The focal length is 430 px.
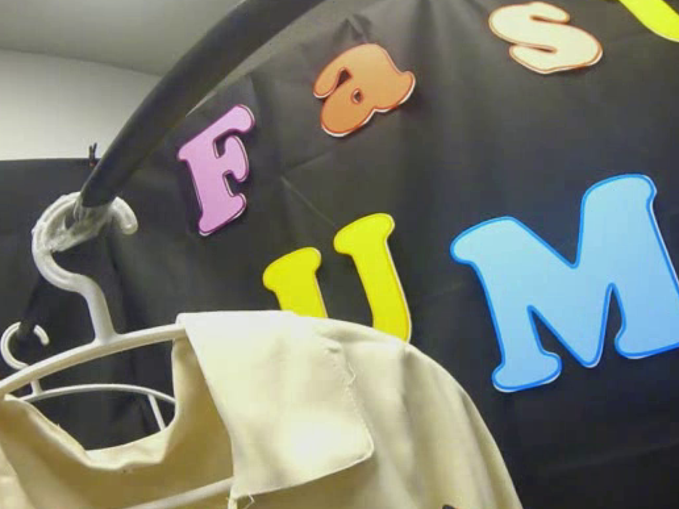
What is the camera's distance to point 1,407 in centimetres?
14.6

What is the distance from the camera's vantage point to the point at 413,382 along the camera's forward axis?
21.7 centimetres

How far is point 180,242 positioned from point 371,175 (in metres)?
0.52

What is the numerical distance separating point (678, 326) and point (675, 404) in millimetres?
140

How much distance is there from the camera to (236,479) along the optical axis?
148 mm

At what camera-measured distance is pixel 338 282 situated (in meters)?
0.78

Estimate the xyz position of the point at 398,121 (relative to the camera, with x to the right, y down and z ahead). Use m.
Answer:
(0.107, -0.286, 0.751)

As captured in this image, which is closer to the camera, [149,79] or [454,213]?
[454,213]

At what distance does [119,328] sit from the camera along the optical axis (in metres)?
0.96

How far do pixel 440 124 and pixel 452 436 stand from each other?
0.64 m

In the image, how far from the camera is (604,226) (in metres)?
0.55

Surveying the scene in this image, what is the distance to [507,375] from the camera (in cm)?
59.9

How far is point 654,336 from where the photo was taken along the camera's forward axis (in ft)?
1.60

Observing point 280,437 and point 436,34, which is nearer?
point 280,437

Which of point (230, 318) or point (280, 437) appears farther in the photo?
point (230, 318)

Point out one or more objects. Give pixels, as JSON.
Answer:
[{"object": "white hanger", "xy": [109, 347]}]

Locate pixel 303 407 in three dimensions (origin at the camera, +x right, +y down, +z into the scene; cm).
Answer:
(-1.6, 7.5, 17.2)

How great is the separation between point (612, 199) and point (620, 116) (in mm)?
170
